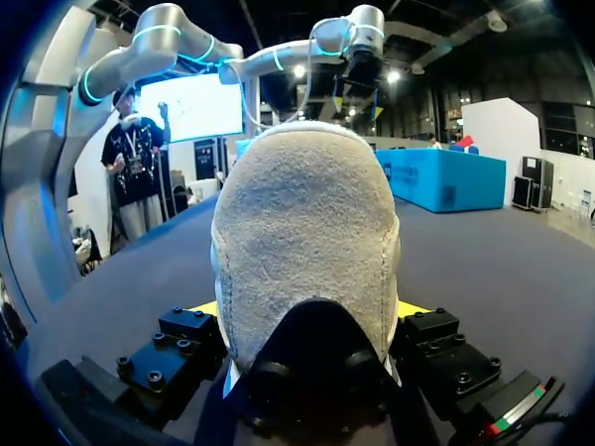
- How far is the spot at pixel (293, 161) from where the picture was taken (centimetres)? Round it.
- The depth is 7 cm.
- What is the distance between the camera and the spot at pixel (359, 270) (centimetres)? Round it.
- 7 cm.
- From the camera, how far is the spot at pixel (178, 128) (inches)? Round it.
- It's about 63 in away.
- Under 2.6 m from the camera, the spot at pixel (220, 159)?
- No
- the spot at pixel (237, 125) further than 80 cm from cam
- Yes
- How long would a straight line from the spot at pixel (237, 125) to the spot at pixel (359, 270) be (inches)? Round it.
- The distance is about 78 in.
